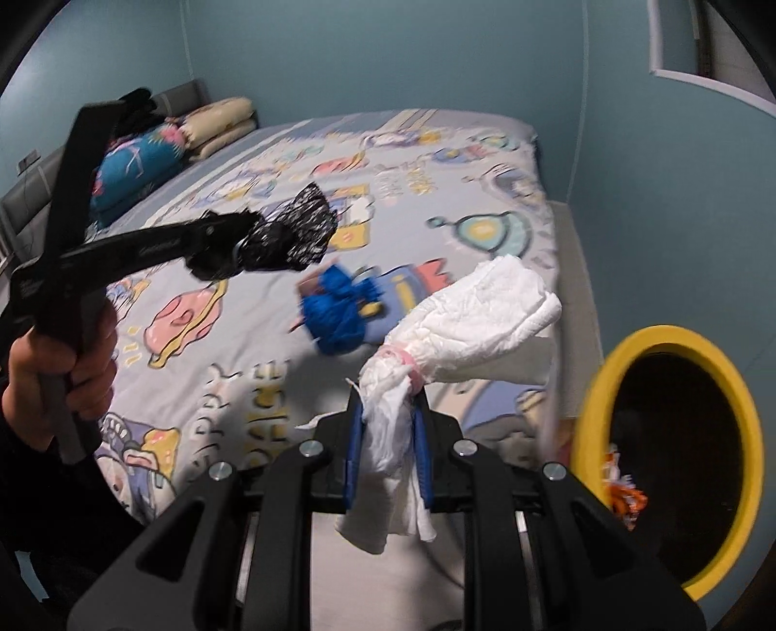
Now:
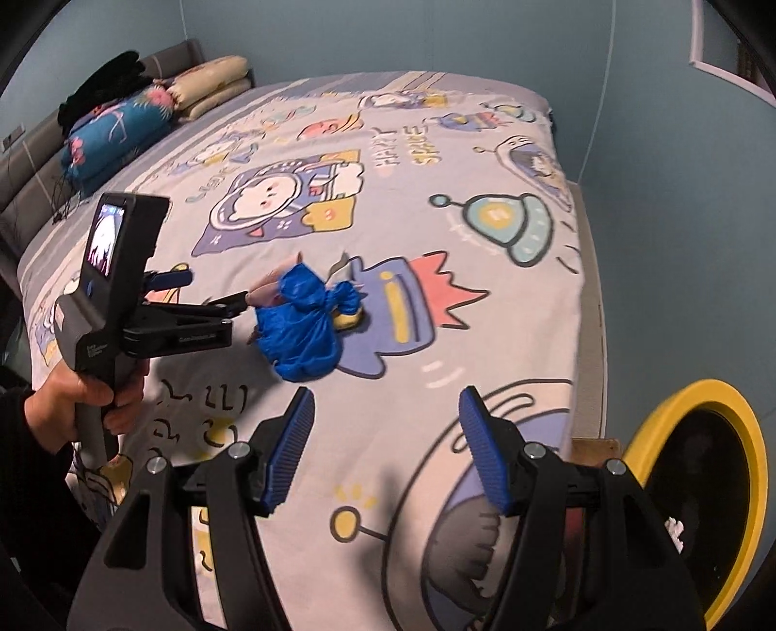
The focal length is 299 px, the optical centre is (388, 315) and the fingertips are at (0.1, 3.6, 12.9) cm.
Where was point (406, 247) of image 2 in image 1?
[412, 257]
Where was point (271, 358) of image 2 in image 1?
[313, 336]
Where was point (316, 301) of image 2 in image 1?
[348, 291]
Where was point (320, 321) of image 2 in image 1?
[351, 306]
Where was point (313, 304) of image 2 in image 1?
[345, 293]
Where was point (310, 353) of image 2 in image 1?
[343, 329]
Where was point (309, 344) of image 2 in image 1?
[342, 322]
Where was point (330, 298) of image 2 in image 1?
[357, 290]
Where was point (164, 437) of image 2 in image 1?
[214, 408]
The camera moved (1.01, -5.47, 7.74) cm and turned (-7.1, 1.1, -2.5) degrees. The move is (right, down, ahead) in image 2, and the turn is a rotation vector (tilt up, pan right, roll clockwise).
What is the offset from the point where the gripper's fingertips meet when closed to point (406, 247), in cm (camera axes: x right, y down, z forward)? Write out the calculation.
Same point in image 1: (412, 257)
Lens distortion: small
With the camera's turn undone = (412, 257) rotated by (7.1, -1.1, 2.5) degrees = (410, 219)
Parallax in y = 219 - 247 = -28 px
Pixels from centre = 219 - 315 = -96 px
Depth = (focal length * move down - pixels from centre * move ahead) / parallax = (299 * (-5.47) - (-96) * 7.74) / (-28) = (-1635.53 - (-743.04)) / (-28) = -892.49 / (-28) = 31.9 cm
Right of the camera = (x - centre x) * depth / focal length = (406 - 388) * 31.9 / 299 = 1.9 cm
Down from the camera = (y - centre y) * depth / focal length = (247 - 315) * 31.9 / 299 = -7.3 cm
From the fingertips = (right, down, depth) - fingertips = (1.9, -7.3, 31.9) - (0.1, 3.6, 12.9) = (1.8, -10.9, 19.0) cm
Would closing now pinch that exact spot? no
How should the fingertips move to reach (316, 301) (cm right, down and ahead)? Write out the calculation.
Same point in image 1: (348, 291)
Lens distortion: small
With the camera's turn undone = (348, 291) rotated by (7.1, -1.1, 2.5) degrees = (343, 251)
Parallax in y = 251 - 301 = -50 px
Pixels from centre = 251 - 315 = -64 px
Depth = (focal length * move down - pixels from centre * move ahead) / parallax = (299 * (-5.47) - (-64) * 7.74) / (-50) = (-1635.53 - (-495.36)) / (-50) = -1140.17 / (-50) = 22.8 cm
Right of the camera = (x - centre x) * depth / focal length = (316 - 388) * 22.8 / 299 = -5.5 cm
Down from the camera = (y - centre y) * depth / focal length = (301 - 315) * 22.8 / 299 = -1.1 cm
From the fingertips = (right, down, depth) - fingertips = (-5.5, -1.1, 22.8) - (0.1, 3.6, 12.9) = (-5.6, -4.7, 9.9) cm
Would closing now pinch that exact spot? no
